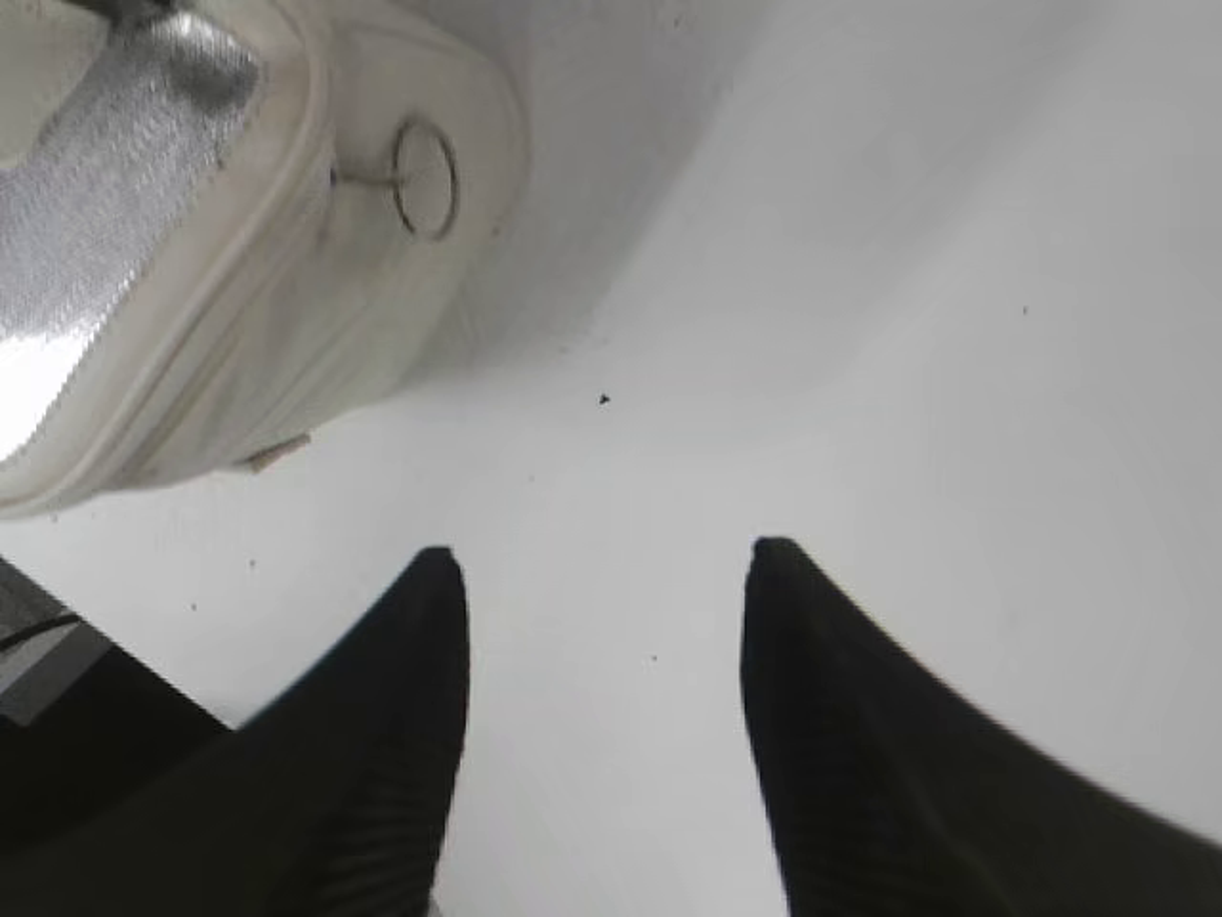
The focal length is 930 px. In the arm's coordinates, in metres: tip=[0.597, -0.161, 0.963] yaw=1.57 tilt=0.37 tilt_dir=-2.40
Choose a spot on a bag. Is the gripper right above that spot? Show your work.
Bag: at (256, 191)
Going straight down, the gripper lands at: (738, 417)
Error right in the picture ≈ -0.085 m
Error up in the picture ≈ 0.060 m
Picture right, in the arm's axes = (cos(yaw), sin(yaw)) = (cos(1.57), sin(1.57)) = (0.001, 1.000)
Picture up, in the arm's axes = (-sin(yaw), cos(yaw)) = (-1.000, 0.001)
Move = error right × picture right + error up × picture up = -0.085 × (0.001, 1.000) + 0.060 × (-1.000, 0.001) = (-0.060, -0.085) m
New position = tip + move = (0.597, -0.161) + (-0.060, -0.085) = (0.537, -0.246) m
Length of the move = √((-0.060)² + (-0.085)²) = 0.104 m
Lined up (within 0.02 m)? 0.104 ≥ 0.02, so no
